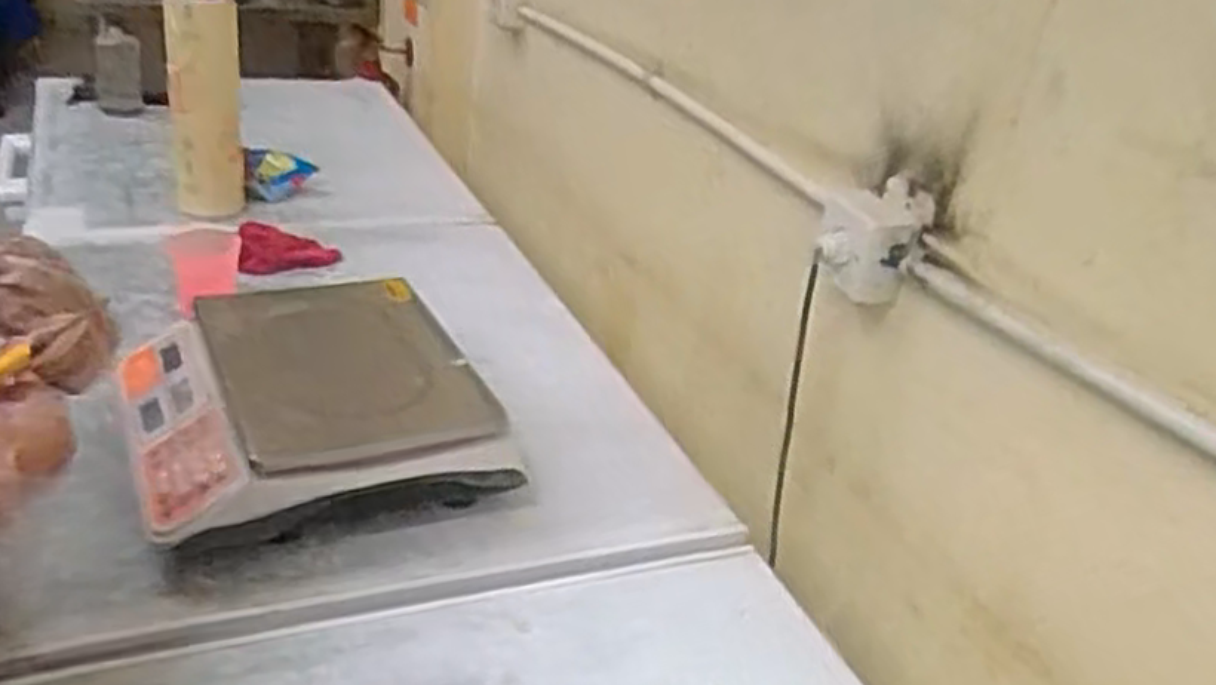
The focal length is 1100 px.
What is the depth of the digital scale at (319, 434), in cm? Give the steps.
Opposite edges: (132, 472), (501, 403)
Physical size ≈ 37.5 cm
Size in the image = √((501 − 132)² + (472 − 403)²) = 375 px
Distance from the camera = focal length × physical size ÷ size in the image = 1100 × 37.5 ÷ 375 = 110.0 cm
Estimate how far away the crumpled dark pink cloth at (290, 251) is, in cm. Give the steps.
Opposite edges: (238, 254), (342, 254)
Physical size ≈ 14.2 cm
Size in the image = 342 − 238 = 104 px
Distance from the camera = focal length × physical size ÷ size in the image = 1100 × 14.2 ÷ 104 = 150.2 cm
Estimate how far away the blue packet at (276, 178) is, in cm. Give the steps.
Opposite edges: (245, 170), (318, 170)
Physical size ≈ 11.7 cm
Size in the image = 318 − 245 = 73 px
Distance from the camera = focal length × physical size ÷ size in the image = 1100 × 11.7 ÷ 73 = 176.3 cm
